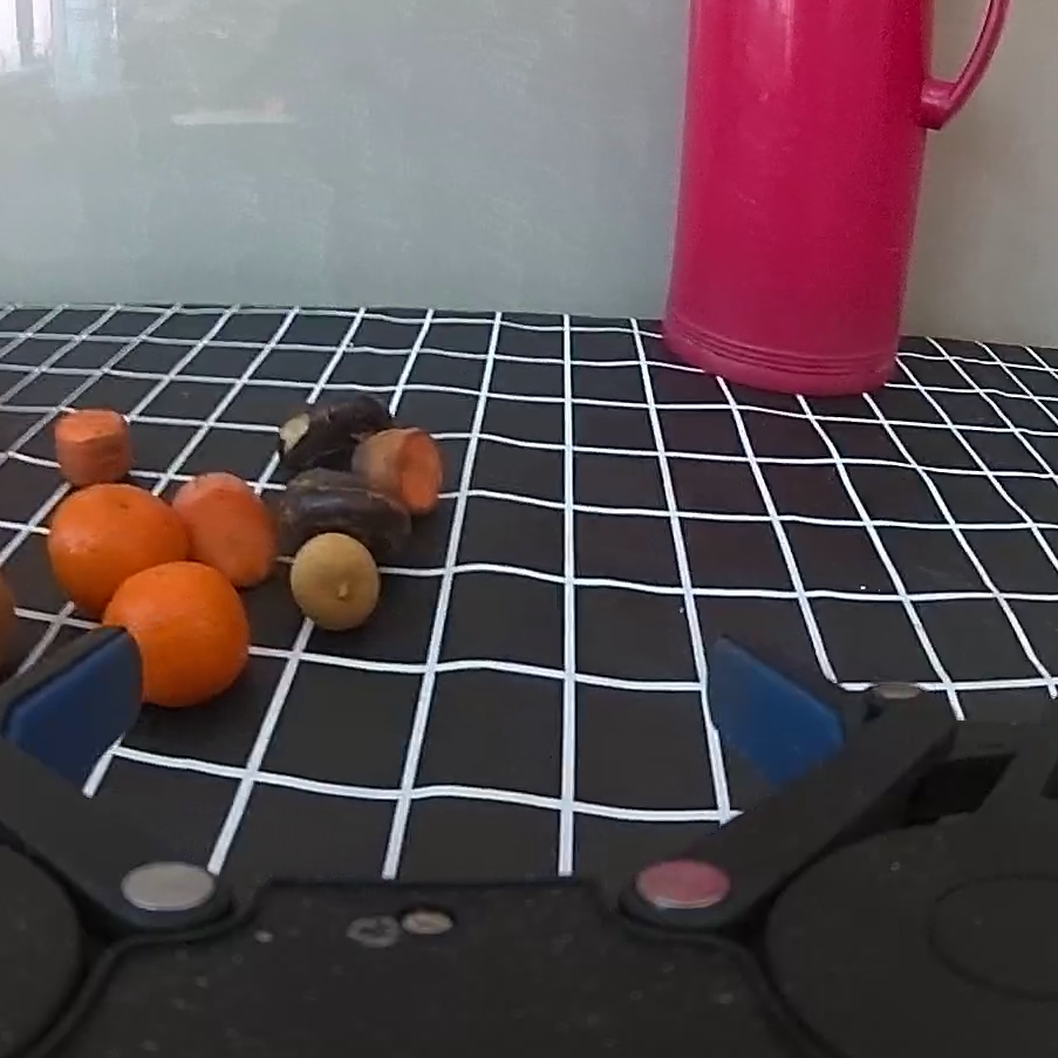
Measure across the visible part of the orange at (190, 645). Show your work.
Physical span ≈ 3.7 cm
Edges: (152, 568), (215, 696)
Span in the image = √((215 − 152)² + (696 − 568)²) = 143 px
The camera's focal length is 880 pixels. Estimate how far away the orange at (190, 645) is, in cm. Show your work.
Distance from the camera = focal length × physical span ÷ span in the image = 880 × 3.7 ÷ 143 = 22.8 cm
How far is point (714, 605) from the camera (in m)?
0.26
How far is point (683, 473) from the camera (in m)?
0.34
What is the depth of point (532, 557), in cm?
28.8
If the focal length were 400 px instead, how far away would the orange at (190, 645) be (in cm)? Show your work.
Distance from the camera = focal length × physical span ÷ span in the image = 400 × 3.7 ÷ 143 = 10.3 cm
